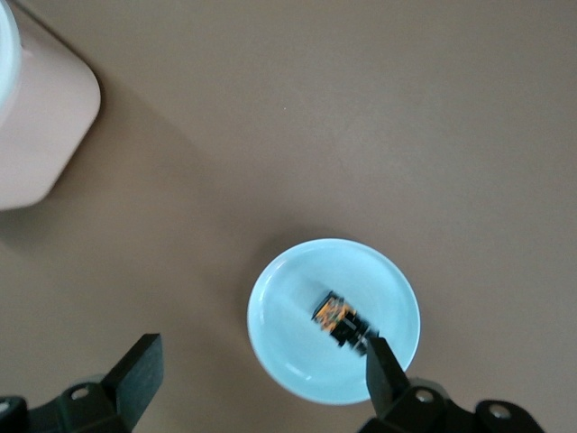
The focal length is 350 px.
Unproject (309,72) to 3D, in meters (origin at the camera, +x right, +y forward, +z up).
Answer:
(0.020, 0.370, 0.155)

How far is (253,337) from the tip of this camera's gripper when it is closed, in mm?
237

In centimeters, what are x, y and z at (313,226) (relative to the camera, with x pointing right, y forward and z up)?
(2.5, 38.7, -1.0)

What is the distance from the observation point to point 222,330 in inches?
16.33

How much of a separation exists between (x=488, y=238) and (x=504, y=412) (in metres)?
0.306

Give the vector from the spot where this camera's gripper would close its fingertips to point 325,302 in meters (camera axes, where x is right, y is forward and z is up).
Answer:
(0.048, 0.204, -0.029)

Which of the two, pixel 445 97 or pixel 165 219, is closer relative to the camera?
pixel 445 97

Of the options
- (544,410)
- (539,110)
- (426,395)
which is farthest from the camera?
(544,410)

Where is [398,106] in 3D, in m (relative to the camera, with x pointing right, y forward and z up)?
(0.112, 0.361, 0.115)

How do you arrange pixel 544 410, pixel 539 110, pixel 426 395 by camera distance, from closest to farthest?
pixel 426 395
pixel 539 110
pixel 544 410

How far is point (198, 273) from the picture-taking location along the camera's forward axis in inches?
16.21

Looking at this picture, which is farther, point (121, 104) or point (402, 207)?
point (121, 104)

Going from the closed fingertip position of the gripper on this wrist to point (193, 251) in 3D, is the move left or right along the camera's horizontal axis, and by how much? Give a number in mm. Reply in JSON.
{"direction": "left", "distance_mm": 104}

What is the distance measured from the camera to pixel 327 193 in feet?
1.248

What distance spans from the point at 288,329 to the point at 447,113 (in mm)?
288

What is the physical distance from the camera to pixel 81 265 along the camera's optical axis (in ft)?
1.424

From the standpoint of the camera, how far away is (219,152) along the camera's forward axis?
39.3cm

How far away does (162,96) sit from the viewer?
1.301 feet

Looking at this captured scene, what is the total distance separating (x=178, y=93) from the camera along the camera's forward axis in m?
0.394

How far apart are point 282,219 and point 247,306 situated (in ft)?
0.363

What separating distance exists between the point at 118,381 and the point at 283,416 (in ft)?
1.167

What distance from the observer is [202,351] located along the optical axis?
1.382 feet

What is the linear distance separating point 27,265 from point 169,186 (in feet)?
0.735

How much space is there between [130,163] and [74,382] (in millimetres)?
297

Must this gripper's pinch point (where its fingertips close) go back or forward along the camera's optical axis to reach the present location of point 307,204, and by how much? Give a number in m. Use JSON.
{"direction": "forward", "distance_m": 0.221}

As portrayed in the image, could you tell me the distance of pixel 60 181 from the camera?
0.427m
